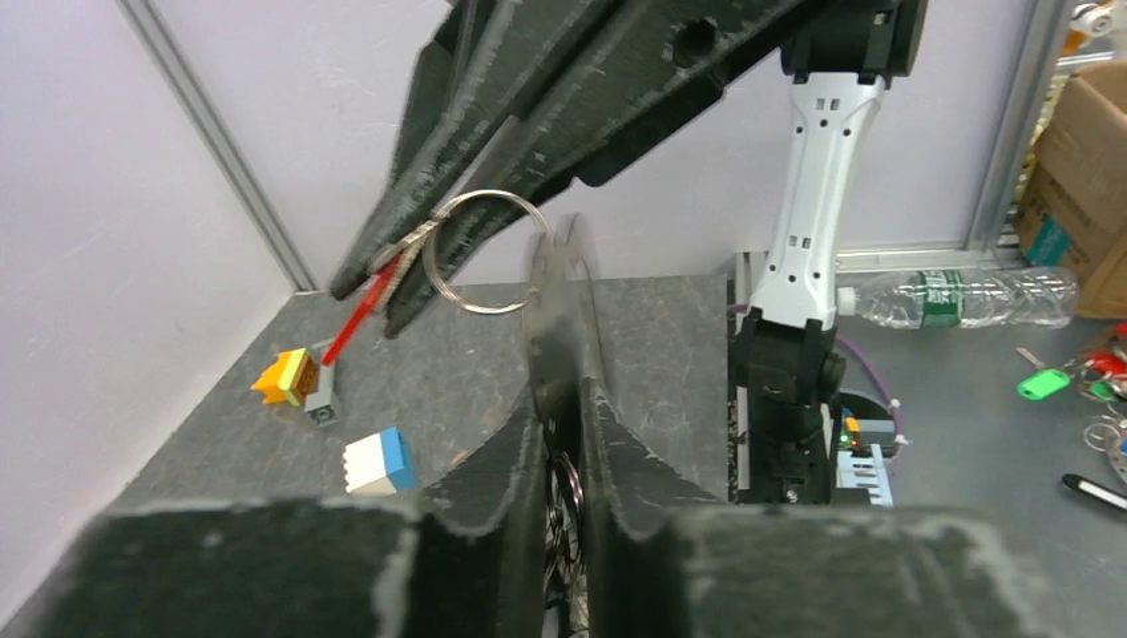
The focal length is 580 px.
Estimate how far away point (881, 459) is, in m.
0.522
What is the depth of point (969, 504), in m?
0.475
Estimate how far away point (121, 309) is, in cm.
71.0
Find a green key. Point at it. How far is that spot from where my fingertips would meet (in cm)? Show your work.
Where the fingertips would meet: at (564, 393), depth ≈ 14.9 cm
Green key: at (1050, 379), depth ≈ 54.4 cm
Ahead = object depth - fingertip depth = 54.4 - 14.9 = 39.5 cm
Right of the fingertips ≈ 46.0 cm
Down from the fingertips ≈ 3.7 cm
Distance = sqrt(ahead^2 + right^2 + down^2) = sqrt(39.5^2 + 46.0^2 + 3.7^2) = 60.7 cm
